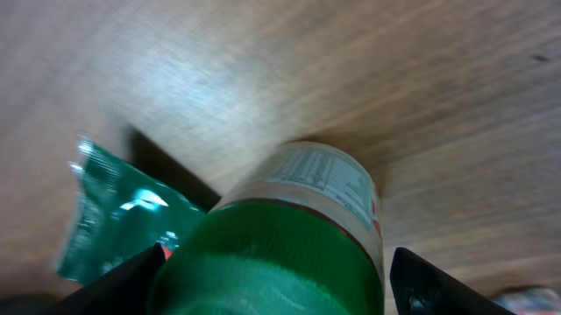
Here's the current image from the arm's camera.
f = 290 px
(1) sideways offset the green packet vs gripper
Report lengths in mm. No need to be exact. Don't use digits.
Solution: left eighty-eight millimetres
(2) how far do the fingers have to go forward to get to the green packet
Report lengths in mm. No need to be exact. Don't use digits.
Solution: seventy-one millimetres
